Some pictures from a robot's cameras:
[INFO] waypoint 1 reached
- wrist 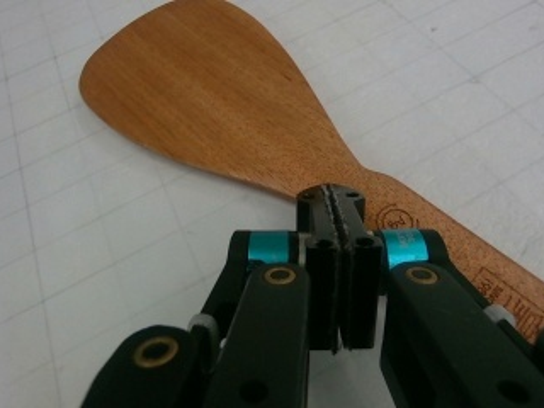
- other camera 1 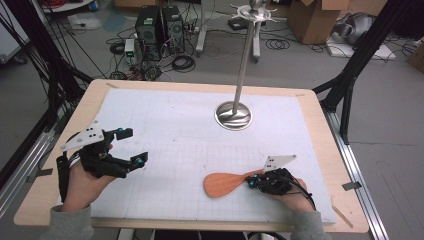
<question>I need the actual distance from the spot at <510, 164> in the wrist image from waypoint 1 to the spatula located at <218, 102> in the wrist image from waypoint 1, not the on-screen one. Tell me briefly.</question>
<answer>Roughly 9.8 centimetres in a straight line.</answer>
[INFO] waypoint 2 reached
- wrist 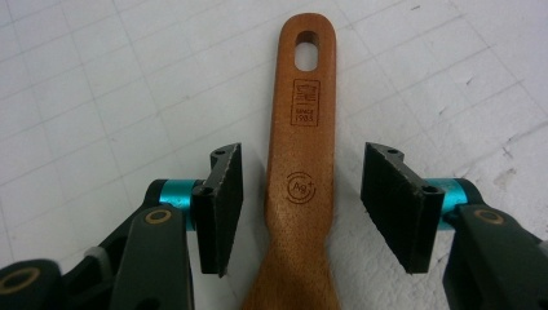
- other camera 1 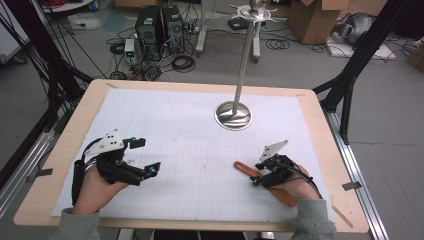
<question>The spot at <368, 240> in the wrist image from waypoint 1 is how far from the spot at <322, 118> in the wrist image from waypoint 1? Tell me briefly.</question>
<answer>5.8 centimetres</answer>
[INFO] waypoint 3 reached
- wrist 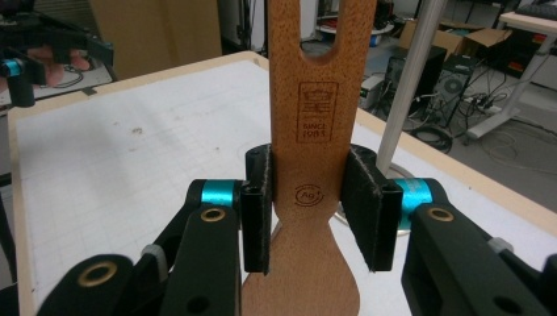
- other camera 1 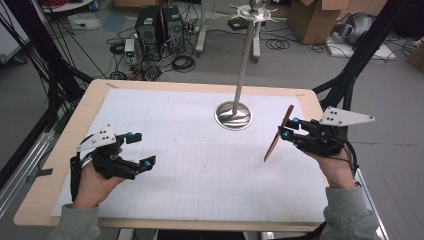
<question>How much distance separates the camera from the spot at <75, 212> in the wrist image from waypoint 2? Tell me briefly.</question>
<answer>I'd say 11.0 centimetres.</answer>
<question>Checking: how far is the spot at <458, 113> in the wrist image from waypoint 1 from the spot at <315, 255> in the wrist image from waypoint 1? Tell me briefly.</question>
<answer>Approximately 9.1 centimetres.</answer>
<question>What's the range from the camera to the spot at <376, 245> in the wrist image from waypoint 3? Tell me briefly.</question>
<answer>I'd say 7.5 centimetres.</answer>
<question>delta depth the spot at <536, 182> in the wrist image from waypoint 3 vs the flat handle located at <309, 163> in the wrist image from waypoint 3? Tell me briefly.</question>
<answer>Looks like 124.3 centimetres.</answer>
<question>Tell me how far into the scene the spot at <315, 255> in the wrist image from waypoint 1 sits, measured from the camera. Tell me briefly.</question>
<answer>It's about 7.0 centimetres away.</answer>
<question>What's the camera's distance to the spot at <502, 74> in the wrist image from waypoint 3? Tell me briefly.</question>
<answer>Depth: 229.8 centimetres.</answer>
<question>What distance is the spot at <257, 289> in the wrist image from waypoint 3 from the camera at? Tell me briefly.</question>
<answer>The camera is 11.1 centimetres from the spot at <257, 289> in the wrist image from waypoint 3.</answer>
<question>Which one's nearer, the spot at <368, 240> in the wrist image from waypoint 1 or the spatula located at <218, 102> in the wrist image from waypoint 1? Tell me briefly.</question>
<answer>The nearer one is the spot at <368, 240> in the wrist image from waypoint 1.</answer>
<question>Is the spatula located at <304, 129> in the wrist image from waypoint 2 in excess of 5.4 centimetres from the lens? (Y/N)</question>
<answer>Y</answer>
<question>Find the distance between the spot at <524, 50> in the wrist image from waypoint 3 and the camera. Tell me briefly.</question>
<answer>Maybe 217.0 centimetres.</answer>
